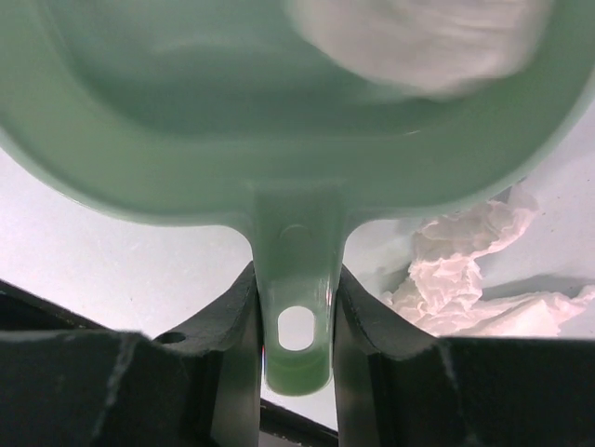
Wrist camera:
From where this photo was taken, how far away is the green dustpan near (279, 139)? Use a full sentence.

The picture puts the green dustpan near (279, 139) at a depth of 113 mm.

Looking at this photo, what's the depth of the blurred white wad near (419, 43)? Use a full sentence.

The estimated depth of the blurred white wad near (419, 43) from the camera is 101 mm.

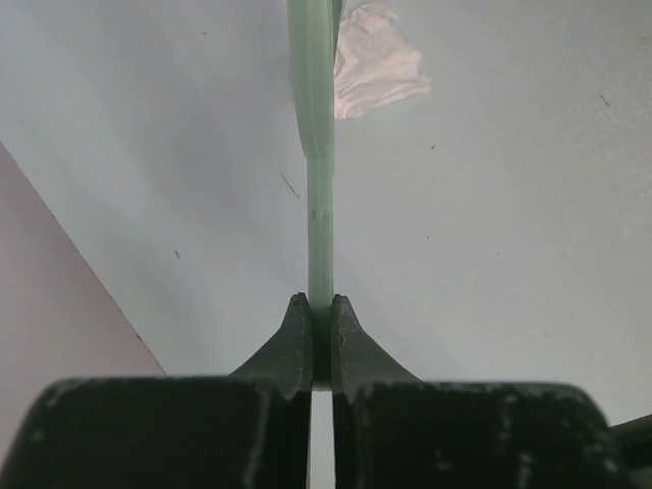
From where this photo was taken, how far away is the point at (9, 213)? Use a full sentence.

The picture puts the point at (9, 213) at a depth of 428 mm.

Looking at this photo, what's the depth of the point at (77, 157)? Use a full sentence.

The estimated depth of the point at (77, 157) from the camera is 391 mm.

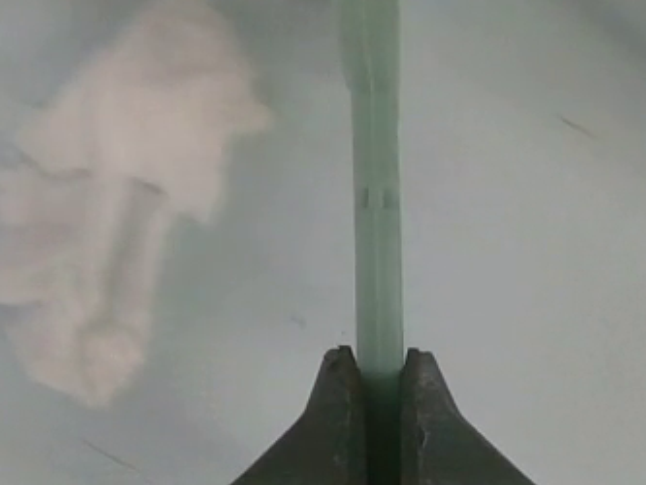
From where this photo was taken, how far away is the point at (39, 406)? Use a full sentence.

The picture puts the point at (39, 406) at a depth of 328 mm.

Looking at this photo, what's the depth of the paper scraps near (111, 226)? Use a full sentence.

The estimated depth of the paper scraps near (111, 226) from the camera is 259 mm.

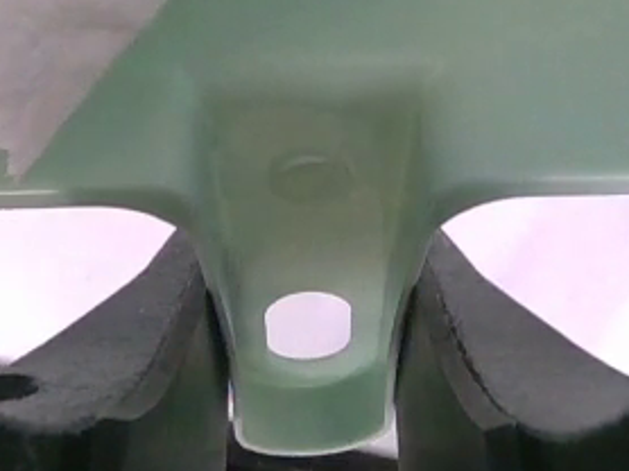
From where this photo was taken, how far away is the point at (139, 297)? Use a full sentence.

The picture puts the point at (139, 297) at a depth of 101 mm.

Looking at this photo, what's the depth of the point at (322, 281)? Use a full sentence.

The estimated depth of the point at (322, 281) from the camera is 107 mm.

